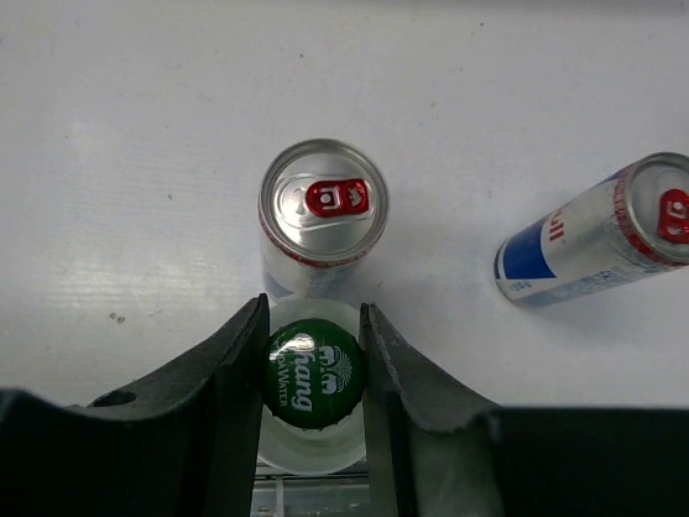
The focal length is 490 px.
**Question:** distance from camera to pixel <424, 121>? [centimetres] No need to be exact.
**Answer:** 36 centimetres

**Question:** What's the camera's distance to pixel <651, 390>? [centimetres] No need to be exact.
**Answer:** 33 centimetres

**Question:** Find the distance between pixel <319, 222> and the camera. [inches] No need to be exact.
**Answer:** 7 inches

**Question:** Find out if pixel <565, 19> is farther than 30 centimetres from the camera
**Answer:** Yes

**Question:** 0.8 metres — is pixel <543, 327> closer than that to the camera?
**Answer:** Yes

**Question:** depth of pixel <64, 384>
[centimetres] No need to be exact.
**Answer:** 28 centimetres

